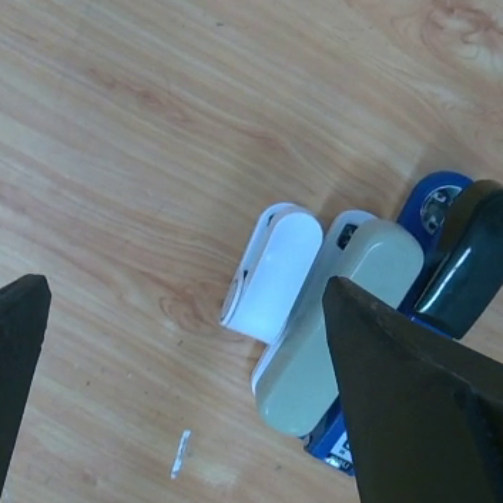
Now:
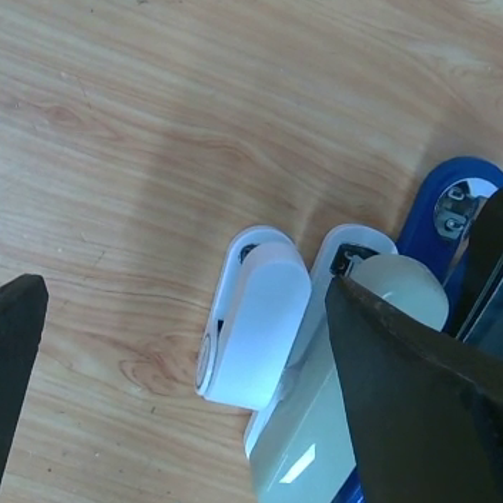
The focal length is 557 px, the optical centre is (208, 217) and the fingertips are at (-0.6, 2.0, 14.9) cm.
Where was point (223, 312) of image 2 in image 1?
[249, 264]
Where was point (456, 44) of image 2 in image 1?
[448, 86]
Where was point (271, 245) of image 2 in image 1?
[292, 216]
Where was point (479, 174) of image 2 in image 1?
[457, 184]
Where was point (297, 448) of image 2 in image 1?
[286, 387]
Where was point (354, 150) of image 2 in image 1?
[364, 155]
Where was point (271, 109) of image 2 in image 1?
[304, 115]
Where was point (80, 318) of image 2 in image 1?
[135, 257]
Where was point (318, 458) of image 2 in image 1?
[305, 395]
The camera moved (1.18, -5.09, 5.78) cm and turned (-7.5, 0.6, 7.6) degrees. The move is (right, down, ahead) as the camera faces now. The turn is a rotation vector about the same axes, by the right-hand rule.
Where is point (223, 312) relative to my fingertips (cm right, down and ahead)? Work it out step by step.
Match in image 1: (249, 264)
Lens distortion: small
With the camera's turn undone = (249, 264) rotated by (7.5, -0.6, -7.6) degrees = (244, 186)
Disparity in y = 186 - 312 = -126 px
Pixels from centre = 186 - 217 = -31 px
Depth = (focal length × move down - pixels from centre × move ahead) / disparity = (557 × (-5.09) - (-31) × 5.78) / (-126) = (-2835.13 - (-179.18)) / (-126) = -2655.95 / (-126) = 21.1 cm
Right of the camera = (x - centre x) × depth / focal length = (223 - 208) × 21.1 / 557 = 0.6 cm
Down from the camera = (y - centre y) × depth / focal length = (312 - 217) × 21.1 / 557 = 3.6 cm
From the fingertips = (right, down, depth) - fingertips = (0.6, 3.6, 21.1) - (-0.6, 2.0, 14.9) = (1.2, 1.6, 6.2) cm
Between the fingers? no
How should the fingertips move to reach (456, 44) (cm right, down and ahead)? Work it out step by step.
Match in image 1: (448, 86)
Lens distortion: small
With the camera's turn undone = (448, 86) rotated by (7.5, -0.6, -7.6) degrees = (427, -25)
Disparity in y = -25 - 44 = -69 px
Pixels from centre = -25 - 217 = -242 px
Depth = (focal length × move down - pixels from centre × move ahead) / disparity = (557 × (-5.09) - (-242) × 5.78) / (-69) = (-2835.13 - (-1398.76)) / (-69) = -1436.37 / (-69) = 20.8 cm
Right of the camera = (x - centre x) × depth / focal length = (456 - 208) × 20.8 / 557 = 9.3 cm
Down from the camera = (y - centre y) × depth / focal length = (44 - 217) × 20.8 / 557 = -6.5 cm
From the fingertips = (right, down, depth) - fingertips = (9.3, -6.5, 20.8) - (-0.6, 2.0, 14.9) = (9.9, -8.5, 5.9) cm
Between the fingers? no
